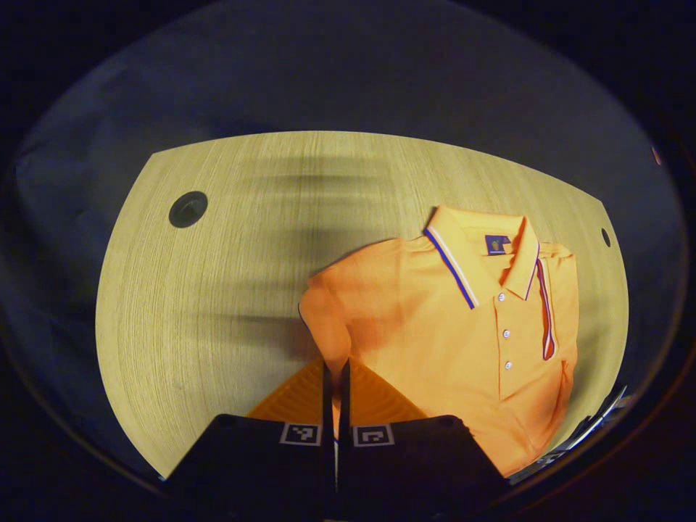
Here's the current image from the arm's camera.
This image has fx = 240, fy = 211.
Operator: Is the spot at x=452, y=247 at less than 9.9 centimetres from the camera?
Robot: No
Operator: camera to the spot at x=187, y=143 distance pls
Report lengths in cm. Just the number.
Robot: 26.1
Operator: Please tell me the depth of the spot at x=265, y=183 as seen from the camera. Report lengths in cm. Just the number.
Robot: 25.8
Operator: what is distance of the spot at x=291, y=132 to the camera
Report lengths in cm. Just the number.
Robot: 28.7
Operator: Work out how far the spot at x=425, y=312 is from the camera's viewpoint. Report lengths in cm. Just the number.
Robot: 20.8
